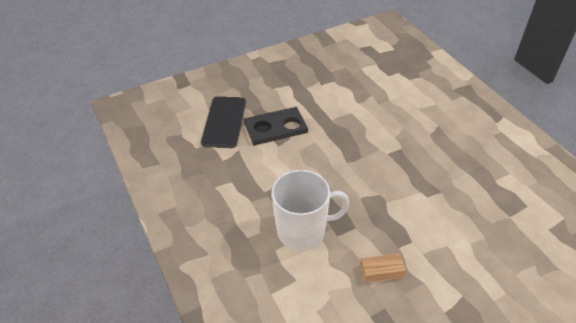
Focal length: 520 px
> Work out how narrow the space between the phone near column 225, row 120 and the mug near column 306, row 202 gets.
20.5 centimetres.
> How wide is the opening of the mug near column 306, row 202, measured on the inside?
9.0 centimetres.
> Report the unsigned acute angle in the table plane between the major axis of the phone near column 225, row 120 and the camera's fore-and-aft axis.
6°.
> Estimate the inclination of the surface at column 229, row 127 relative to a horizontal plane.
0°.
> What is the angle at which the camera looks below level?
47°.
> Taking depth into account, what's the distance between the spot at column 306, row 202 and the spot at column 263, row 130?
23.7 centimetres.
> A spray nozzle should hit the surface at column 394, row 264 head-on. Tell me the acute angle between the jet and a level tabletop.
90°.
